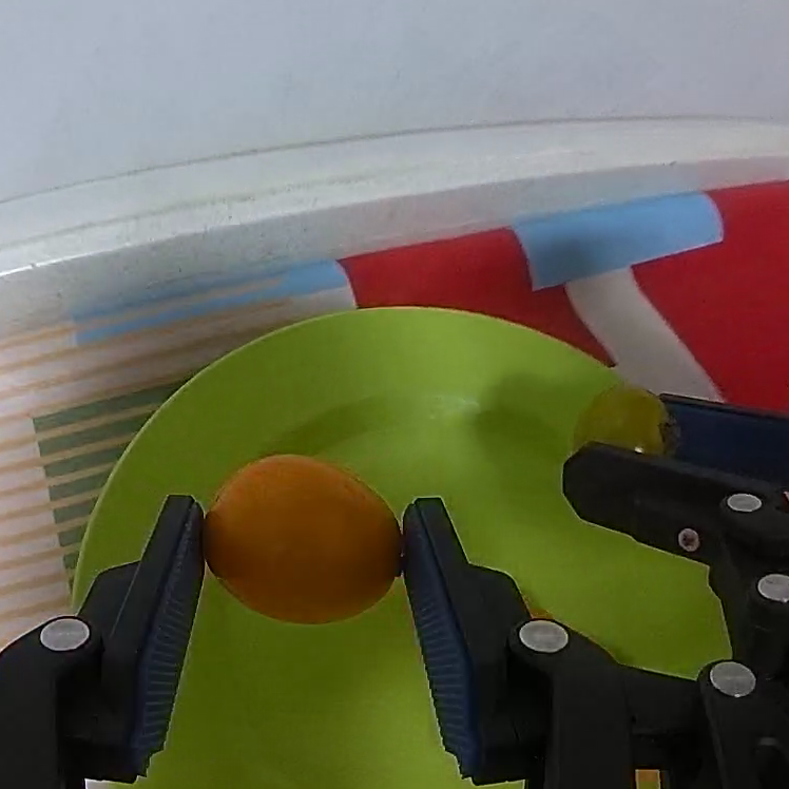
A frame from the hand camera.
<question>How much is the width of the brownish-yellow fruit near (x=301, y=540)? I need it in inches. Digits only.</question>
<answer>1.4</answer>
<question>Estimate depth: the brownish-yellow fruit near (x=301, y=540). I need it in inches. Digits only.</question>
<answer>4.2</answer>
